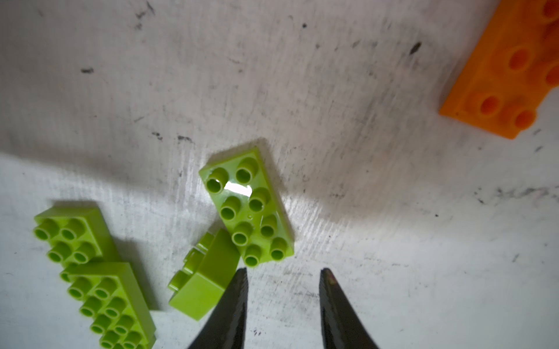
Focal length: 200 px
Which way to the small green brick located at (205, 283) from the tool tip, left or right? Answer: left
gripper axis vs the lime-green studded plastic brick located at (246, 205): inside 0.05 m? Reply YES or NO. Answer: YES
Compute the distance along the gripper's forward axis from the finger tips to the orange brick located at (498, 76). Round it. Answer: 3 cm
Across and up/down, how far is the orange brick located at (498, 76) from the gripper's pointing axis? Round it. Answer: right 9 cm, then up 8 cm
